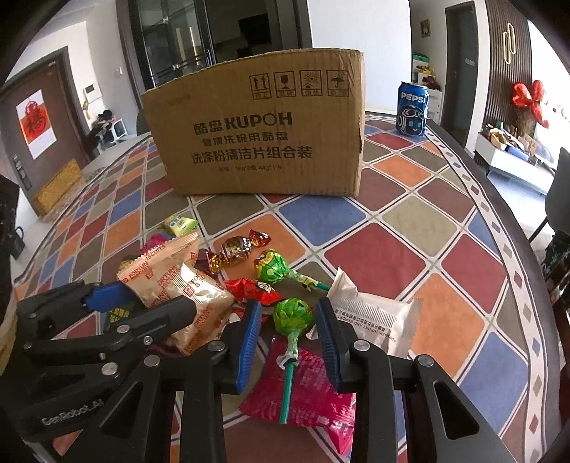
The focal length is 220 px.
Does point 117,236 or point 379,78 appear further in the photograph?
point 379,78

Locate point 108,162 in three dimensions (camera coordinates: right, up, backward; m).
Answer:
(-0.662, 0.308, -0.563)

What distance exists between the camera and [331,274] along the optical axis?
16.7 cm

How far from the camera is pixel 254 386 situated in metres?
0.12

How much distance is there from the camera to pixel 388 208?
21.0cm

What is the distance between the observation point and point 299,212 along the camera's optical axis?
21.8cm

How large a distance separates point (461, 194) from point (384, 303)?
220 millimetres

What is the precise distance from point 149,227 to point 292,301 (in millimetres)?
216

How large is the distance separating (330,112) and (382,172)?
0.14m

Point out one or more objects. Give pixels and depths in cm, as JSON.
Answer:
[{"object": "green lollipop", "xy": [293, 317], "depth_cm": 12.3}, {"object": "Pepsi can", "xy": [412, 109], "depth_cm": 29.9}, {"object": "white sachet", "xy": [374, 321], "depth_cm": 11.2}, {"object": "pink packet", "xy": [306, 388], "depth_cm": 9.3}]

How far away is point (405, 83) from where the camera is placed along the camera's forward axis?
277 mm

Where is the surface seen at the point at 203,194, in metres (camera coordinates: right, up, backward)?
(-0.110, 0.066, -0.265)

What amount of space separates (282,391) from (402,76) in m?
1.51

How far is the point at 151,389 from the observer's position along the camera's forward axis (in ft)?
0.16

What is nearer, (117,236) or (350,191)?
(350,191)

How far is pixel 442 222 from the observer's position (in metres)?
0.19

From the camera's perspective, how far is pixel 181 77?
14.1 centimetres
